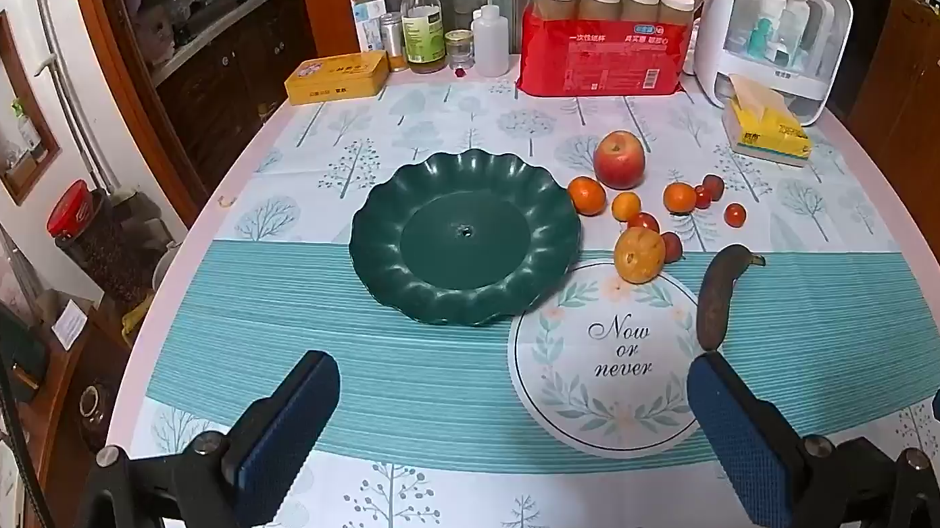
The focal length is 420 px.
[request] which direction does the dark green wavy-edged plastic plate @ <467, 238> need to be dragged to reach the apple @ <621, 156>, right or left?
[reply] Right.
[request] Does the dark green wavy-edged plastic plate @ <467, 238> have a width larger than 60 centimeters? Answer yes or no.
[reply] No.
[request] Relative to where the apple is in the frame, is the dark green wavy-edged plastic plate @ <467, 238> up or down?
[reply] Down.
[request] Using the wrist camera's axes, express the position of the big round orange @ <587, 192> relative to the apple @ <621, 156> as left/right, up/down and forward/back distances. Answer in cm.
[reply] 4.6 centimeters left, then 4.7 centimeters down, then 2.3 centimeters back.
